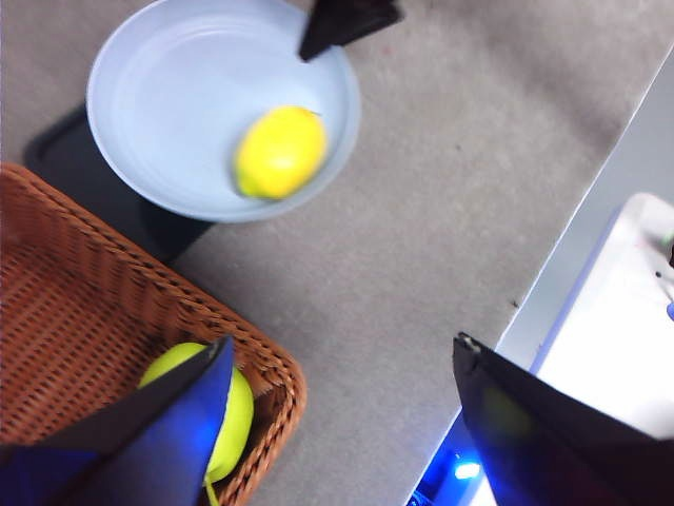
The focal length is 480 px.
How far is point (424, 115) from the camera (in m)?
0.49
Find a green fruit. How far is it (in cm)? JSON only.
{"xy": [230, 443], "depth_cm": 7.8}
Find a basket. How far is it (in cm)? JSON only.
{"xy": [92, 308], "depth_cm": 36.6}
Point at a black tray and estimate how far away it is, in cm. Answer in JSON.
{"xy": [64, 155], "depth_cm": 41.6}
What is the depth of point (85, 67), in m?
0.46
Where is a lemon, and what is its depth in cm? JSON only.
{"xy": [268, 171], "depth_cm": 38.3}
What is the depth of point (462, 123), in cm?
49.0
